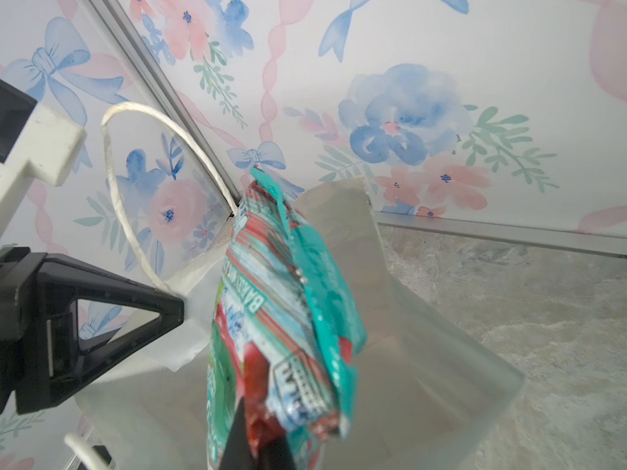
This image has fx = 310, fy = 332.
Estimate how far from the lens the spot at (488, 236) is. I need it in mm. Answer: 461 mm
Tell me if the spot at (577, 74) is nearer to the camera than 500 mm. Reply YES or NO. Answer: YES
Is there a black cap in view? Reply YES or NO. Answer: NO
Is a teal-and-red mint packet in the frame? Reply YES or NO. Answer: YES
